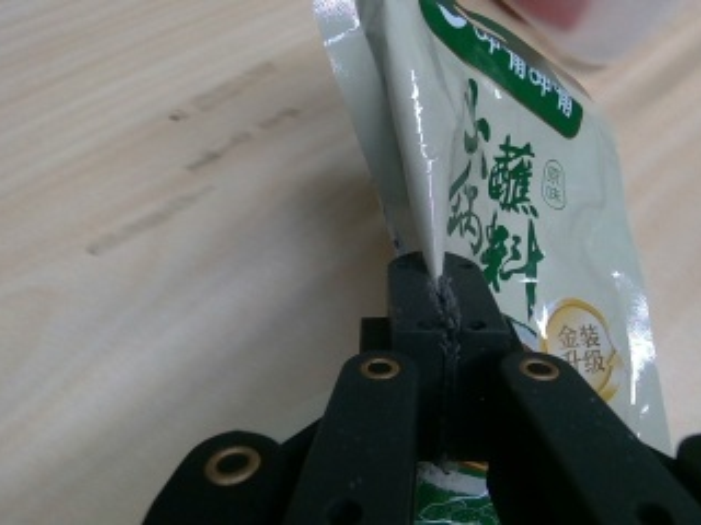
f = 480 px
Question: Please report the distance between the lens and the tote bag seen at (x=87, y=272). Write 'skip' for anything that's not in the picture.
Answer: skip

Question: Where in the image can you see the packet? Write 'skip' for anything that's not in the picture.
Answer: (x=504, y=187)

